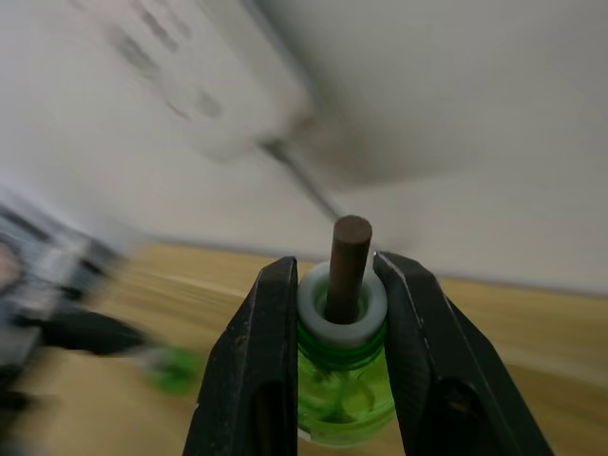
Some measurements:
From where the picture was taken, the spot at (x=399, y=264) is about 84 mm away.
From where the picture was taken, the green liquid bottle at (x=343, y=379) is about 89 mm away.
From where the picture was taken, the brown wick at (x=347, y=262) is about 72 mm away.
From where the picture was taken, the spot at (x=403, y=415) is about 73 mm away.
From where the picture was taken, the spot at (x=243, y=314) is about 74 mm away.
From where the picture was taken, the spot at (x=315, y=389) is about 91 mm away.
